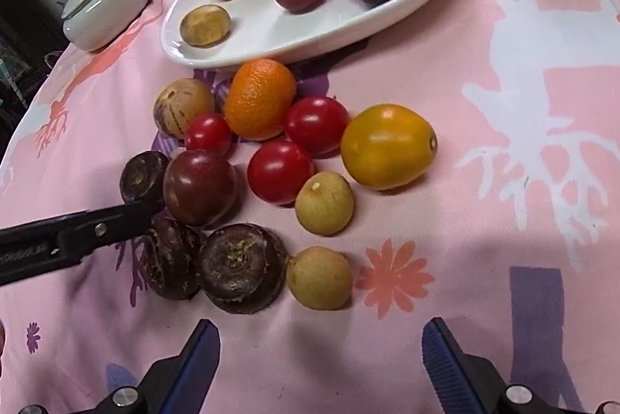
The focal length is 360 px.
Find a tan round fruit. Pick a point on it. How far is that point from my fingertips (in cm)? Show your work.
Where the fingertips would meet: pixel (326, 332), depth ~ 12.9 cm
Tan round fruit: pixel (319, 279), depth ~ 13.5 cm
Forward = object depth - fingertip depth = 13.5 - 12.9 = 0.6 cm
Right of the fingertips ~ -0.2 cm
Down from the fingertips ~ -1.9 cm
Distance = sqrt(forward**2 + right**2 + down**2) = sqrt(0.6**2 + (-0.2)**2 + (-1.9)**2) = 2.0 cm
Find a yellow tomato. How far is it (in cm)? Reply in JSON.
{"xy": [386, 146], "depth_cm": 13.8}
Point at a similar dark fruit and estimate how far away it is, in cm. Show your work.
Pixel: (242, 258)
Opposite edges: (236, 313), (247, 224)
Size in pixels = sqrt((247 - 236)**2 + (313 - 224)**2) = 90 px
Real size ~ 4.1 cm
Depth = focal length * real size / size in pixels = 360 * 4.1 / 90 = 16.4 cm
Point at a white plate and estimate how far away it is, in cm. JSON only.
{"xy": [264, 28], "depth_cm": 23.5}
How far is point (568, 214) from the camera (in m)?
0.128
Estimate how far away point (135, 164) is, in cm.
20.4
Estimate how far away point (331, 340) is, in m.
0.147
